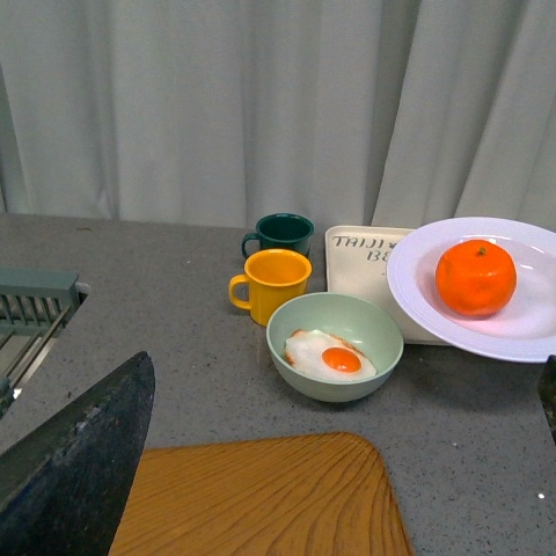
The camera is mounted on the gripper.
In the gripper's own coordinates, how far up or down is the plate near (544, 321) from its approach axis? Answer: down: 17.2cm
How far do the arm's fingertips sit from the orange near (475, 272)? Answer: 35.4cm
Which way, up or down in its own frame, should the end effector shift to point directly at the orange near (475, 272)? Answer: down
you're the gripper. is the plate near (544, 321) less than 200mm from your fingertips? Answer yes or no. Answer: no
